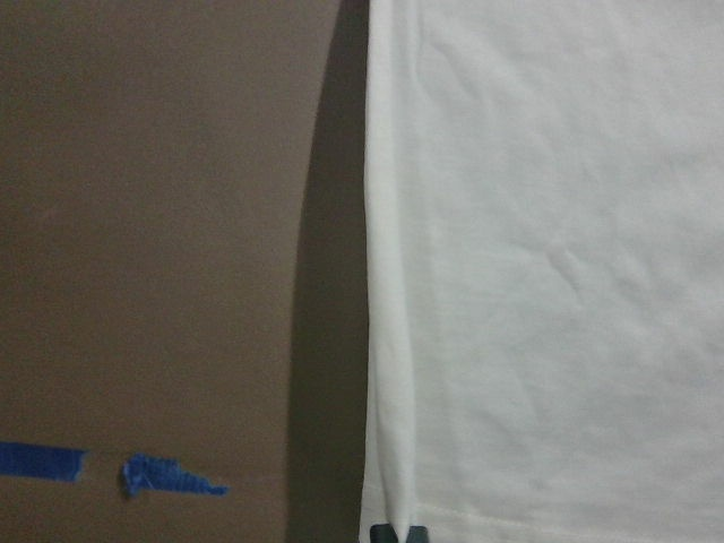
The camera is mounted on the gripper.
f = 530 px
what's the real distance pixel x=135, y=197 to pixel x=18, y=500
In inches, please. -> 4.0 in
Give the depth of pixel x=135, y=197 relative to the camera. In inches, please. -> 7.0 in
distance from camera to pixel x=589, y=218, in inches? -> 8.3 in
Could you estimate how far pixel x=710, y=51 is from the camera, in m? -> 0.226 m
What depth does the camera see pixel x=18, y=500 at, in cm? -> 16.3 cm
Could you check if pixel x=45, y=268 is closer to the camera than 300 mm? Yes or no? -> yes
